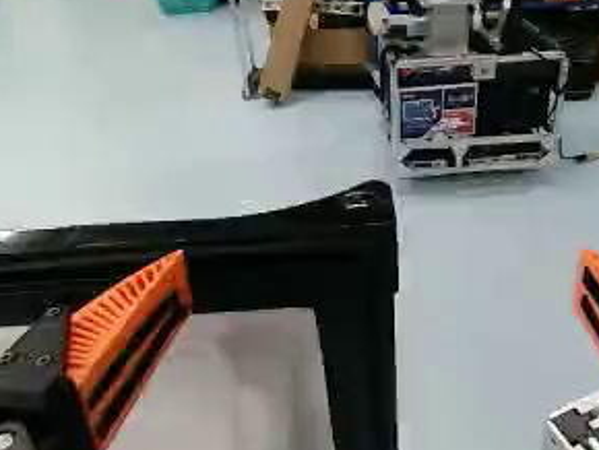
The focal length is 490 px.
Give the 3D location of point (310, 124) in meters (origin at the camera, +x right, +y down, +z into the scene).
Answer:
(0.052, -0.443, 2.144)

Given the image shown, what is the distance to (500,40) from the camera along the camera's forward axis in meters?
1.43

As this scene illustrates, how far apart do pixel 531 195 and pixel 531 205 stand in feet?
0.20

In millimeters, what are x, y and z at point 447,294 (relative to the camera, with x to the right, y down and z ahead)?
(382, 176, 1267)

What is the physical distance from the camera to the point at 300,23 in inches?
83.96

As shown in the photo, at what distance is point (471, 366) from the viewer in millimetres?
1092

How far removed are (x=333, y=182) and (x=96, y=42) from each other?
2630 mm

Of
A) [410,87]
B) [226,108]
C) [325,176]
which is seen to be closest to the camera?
[410,87]

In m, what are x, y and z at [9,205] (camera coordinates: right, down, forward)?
(-0.989, -0.084, 1.889)

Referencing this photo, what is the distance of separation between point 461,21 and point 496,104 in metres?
0.29

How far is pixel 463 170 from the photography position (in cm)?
158.6

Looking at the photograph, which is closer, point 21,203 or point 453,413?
point 453,413

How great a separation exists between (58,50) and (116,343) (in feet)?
12.66

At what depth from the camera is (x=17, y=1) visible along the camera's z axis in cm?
501.6

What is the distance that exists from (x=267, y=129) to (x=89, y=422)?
2076 mm

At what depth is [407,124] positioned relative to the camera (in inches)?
59.57

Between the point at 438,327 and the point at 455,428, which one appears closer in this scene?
the point at 455,428

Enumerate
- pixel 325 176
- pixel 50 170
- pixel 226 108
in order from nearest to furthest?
pixel 325 176 < pixel 50 170 < pixel 226 108

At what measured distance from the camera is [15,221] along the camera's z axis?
180.0cm

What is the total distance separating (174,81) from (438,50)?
5.588 feet

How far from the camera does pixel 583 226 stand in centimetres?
138.7

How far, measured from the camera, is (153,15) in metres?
4.05
